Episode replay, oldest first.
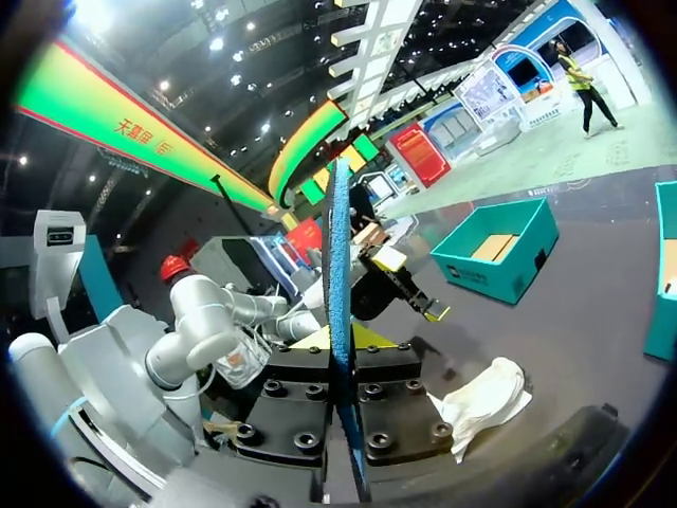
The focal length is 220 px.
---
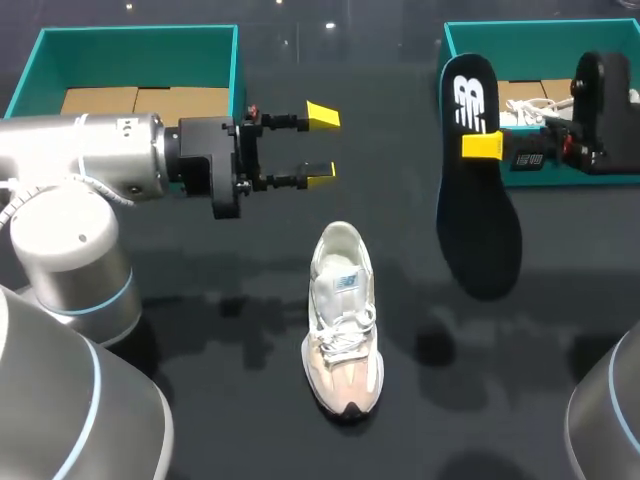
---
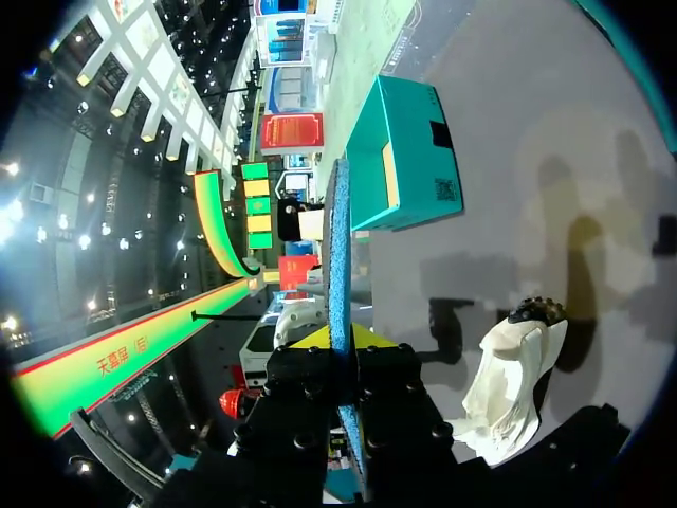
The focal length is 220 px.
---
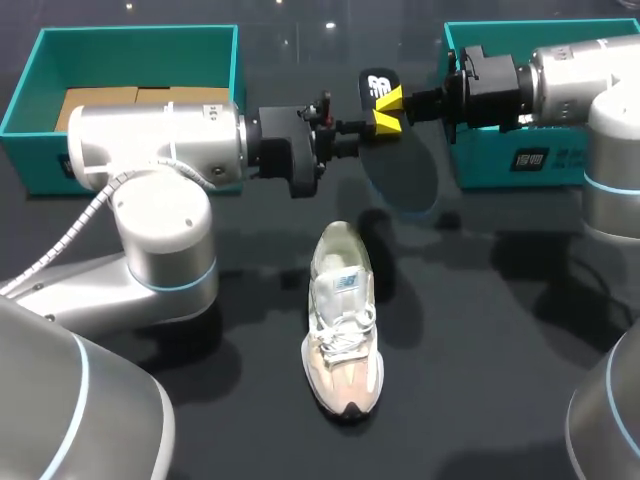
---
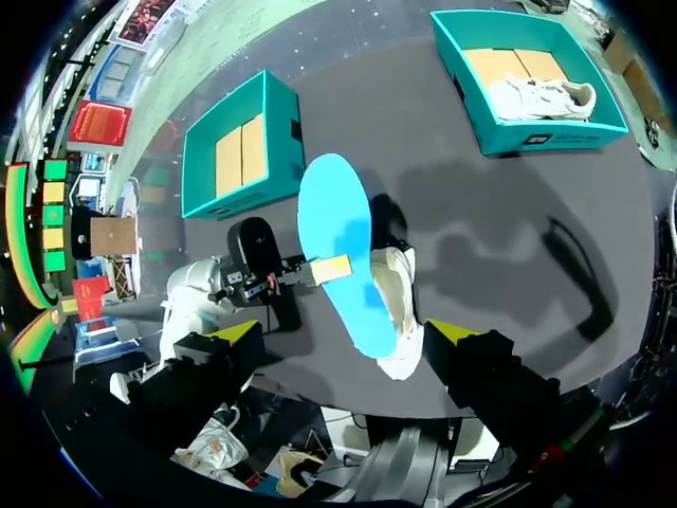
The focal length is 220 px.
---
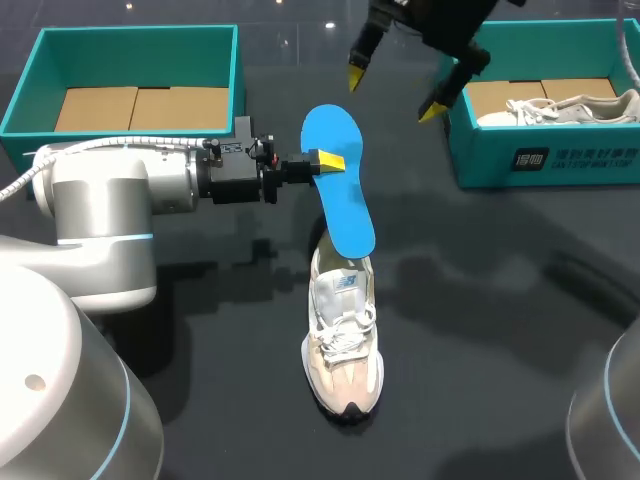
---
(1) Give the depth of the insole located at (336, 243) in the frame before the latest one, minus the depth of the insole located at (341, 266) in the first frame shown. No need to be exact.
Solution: 0.15 meters
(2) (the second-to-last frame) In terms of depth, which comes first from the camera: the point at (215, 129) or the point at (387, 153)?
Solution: The point at (387, 153)
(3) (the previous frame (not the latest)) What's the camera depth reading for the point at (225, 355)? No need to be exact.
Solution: 0.07 meters
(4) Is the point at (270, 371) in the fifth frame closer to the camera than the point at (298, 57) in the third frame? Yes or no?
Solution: Yes
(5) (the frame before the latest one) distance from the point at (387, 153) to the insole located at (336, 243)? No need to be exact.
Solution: 0.29 meters
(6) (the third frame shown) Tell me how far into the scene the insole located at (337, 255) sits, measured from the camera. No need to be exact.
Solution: 0.10 meters
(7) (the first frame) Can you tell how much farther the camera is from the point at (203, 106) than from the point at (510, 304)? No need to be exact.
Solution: 3.64 meters
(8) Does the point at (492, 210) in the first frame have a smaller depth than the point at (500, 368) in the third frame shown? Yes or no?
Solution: No
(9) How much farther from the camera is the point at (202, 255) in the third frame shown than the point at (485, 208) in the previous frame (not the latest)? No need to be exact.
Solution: 6.35 meters
